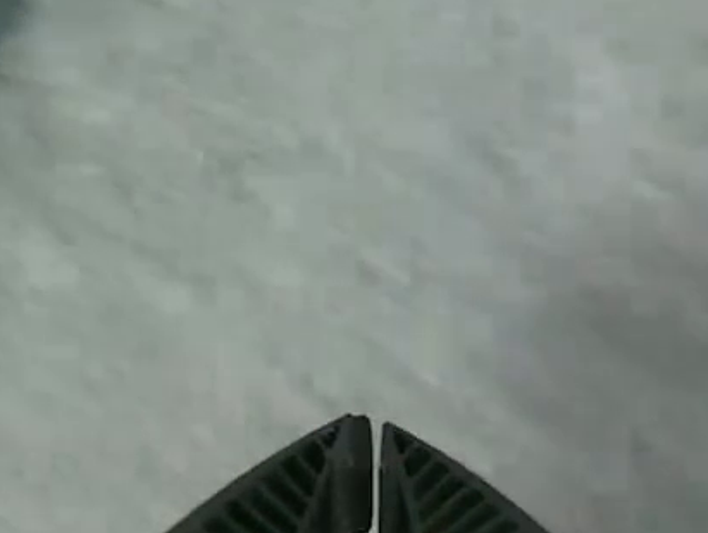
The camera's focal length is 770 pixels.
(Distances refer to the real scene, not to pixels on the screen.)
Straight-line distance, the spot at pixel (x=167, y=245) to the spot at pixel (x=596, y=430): 13.9 centimeters.
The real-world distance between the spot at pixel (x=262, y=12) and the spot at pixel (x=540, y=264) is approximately 10.4 centimeters.
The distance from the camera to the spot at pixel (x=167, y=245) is 21.7 centimeters.
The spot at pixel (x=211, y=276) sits 21.9 centimeters from the camera.
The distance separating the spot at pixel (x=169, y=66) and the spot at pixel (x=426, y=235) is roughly 8.2 centimeters.
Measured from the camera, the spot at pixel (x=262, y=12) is 21.6 centimeters away.
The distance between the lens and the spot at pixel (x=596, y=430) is 23.4 centimeters.
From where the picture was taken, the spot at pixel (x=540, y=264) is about 22.8 centimeters away.
